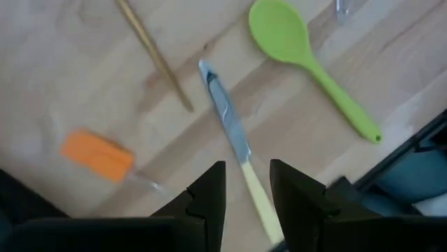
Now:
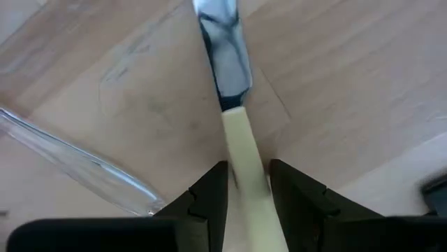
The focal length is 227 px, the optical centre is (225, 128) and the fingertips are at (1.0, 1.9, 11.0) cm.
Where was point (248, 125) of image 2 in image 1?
[255, 176]
